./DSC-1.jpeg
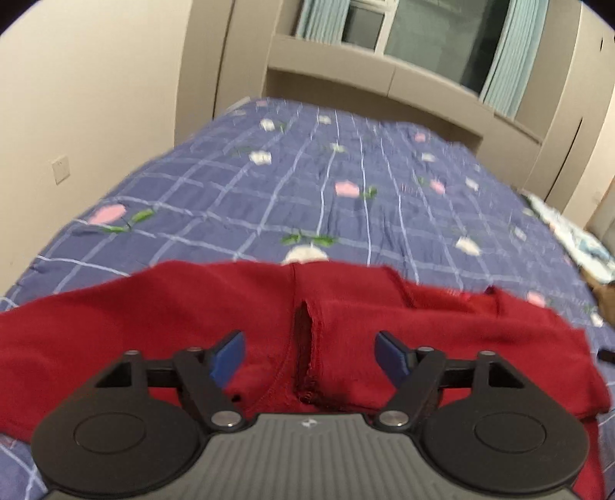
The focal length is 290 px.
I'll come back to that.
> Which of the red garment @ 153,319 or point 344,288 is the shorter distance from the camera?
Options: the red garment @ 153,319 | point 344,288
the red garment @ 153,319
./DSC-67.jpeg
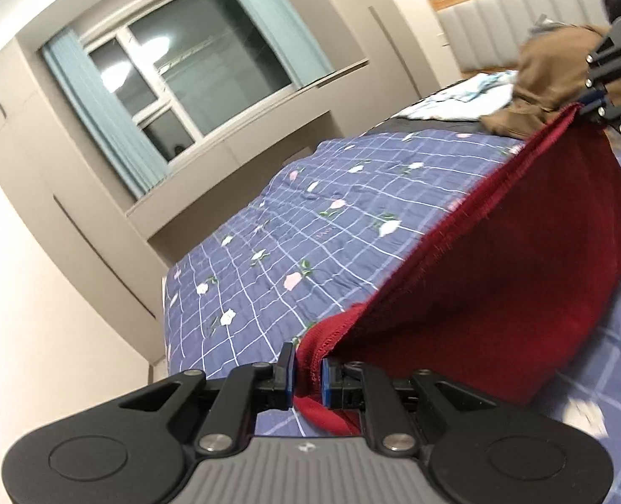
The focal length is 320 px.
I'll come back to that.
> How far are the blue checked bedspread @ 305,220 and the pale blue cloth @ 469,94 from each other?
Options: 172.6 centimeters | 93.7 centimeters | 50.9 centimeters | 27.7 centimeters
93.7 centimeters
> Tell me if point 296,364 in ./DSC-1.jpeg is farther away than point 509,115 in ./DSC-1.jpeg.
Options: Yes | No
No
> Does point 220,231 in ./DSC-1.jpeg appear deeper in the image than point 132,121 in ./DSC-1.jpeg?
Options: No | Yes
No
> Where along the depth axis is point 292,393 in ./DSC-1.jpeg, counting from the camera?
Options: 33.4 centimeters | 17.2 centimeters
17.2 centimeters
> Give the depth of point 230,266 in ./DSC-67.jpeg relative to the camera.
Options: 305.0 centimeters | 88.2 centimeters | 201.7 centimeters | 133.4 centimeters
88.2 centimeters
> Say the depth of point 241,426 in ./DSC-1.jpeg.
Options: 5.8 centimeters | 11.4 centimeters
5.8 centimeters
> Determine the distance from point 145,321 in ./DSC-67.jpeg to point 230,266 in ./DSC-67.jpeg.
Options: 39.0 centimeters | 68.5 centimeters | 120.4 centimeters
120.4 centimeters
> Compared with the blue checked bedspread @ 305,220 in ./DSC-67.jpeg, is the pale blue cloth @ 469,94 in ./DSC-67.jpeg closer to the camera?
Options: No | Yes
No
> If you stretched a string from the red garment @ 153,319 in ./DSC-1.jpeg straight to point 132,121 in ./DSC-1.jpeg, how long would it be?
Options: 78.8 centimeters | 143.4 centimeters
143.4 centimeters
